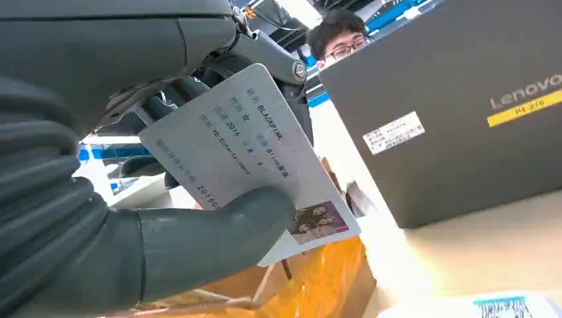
Tell me the distance between the camera and the spot at x=360, y=54. Reply in plain English.
Answer:
It's roughly 33.8 cm from the lens.
Judging from the image, how far is the spot at x=540, y=302 from the spot at x=360, y=54? Reply in plain English.
Answer:
28.1 cm or so.
Is the spot at x=540, y=302 out past 30 cm from the camera?
Answer:
No
